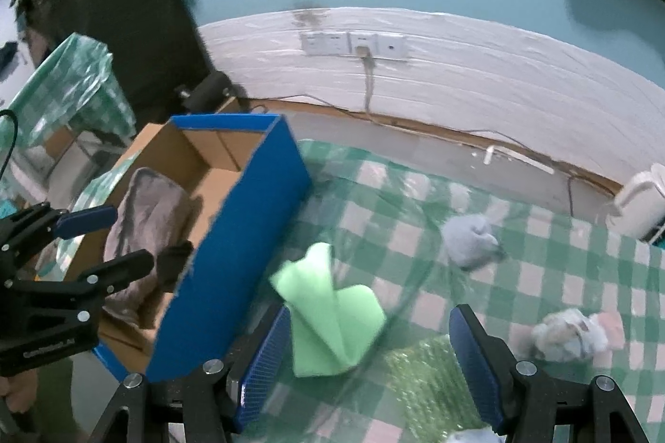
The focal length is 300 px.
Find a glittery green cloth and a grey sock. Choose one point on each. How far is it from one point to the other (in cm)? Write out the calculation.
Glittery green cloth: at (430, 387), depth ≈ 24.1 cm
Grey sock: at (470, 241), depth ≈ 26.1 cm
Difference across the image ≈ 14.0 cm
Depth difference = 26.1 − 24.1 = 2.0 cm
Distance = √(difference across the image² + depth difference²) = √(14.0² + 2.0²) = 14.1 cm
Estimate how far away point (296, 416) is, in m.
0.233
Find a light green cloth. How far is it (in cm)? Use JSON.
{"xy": [334, 325], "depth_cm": 25.9}
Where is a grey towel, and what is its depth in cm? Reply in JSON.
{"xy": [155, 209], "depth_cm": 31.7}
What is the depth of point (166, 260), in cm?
28.3
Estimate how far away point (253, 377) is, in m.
0.074
